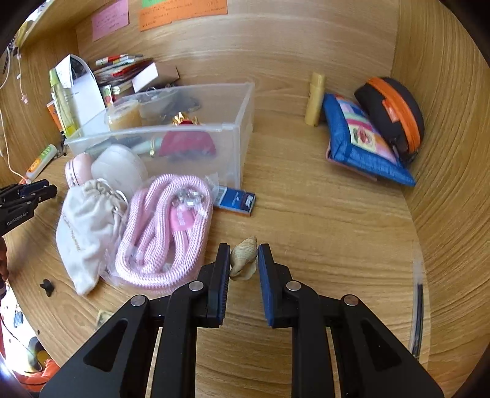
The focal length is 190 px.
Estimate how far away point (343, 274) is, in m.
0.14
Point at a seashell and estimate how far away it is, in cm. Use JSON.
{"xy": [244, 254], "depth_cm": 11.8}
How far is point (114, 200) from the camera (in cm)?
15.0
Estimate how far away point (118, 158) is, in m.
0.15
